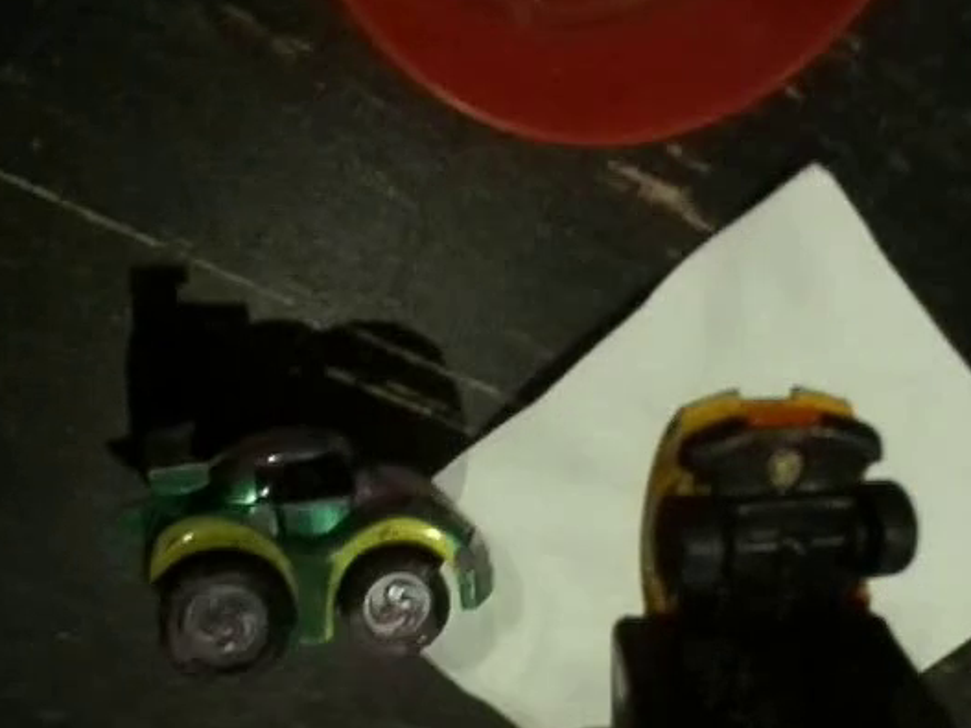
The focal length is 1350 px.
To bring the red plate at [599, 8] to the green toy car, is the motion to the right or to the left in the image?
Left
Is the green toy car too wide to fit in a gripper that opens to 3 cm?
Yes
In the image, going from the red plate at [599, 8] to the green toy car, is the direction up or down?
Down
